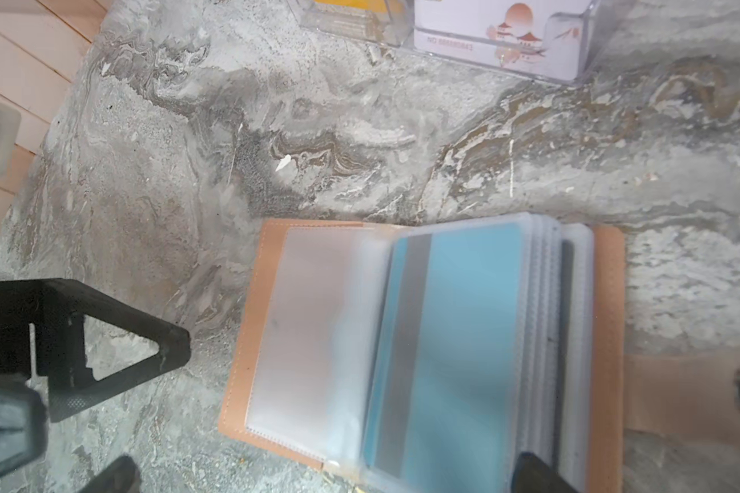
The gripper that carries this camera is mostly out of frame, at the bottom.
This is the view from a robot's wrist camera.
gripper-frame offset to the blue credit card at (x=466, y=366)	right 4.8 cm, up 0.1 cm and forward 3.5 cm
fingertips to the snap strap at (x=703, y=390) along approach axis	2.0 cm
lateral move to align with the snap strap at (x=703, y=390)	right 11.1 cm
